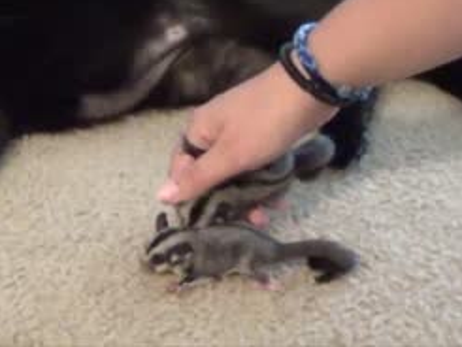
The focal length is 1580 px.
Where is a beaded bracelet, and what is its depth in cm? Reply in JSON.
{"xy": [313, 72], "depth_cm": 97.3}
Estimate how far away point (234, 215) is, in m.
1.226
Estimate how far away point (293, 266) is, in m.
1.281
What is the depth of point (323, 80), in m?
0.971
